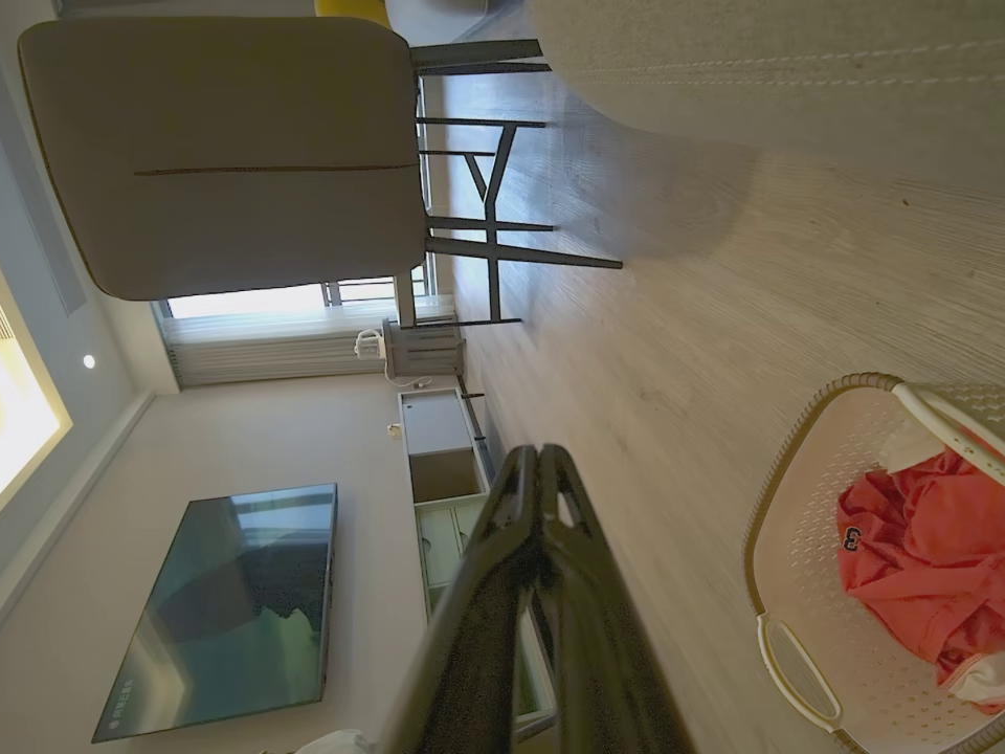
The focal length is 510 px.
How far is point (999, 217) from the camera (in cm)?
39.6
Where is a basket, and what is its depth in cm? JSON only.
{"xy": [854, 682], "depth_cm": 45.0}
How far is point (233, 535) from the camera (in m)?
2.36
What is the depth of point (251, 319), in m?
3.37
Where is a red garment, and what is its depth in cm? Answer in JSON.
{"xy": [957, 563], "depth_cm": 37.8}
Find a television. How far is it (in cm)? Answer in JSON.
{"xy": [226, 650], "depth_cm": 187.9}
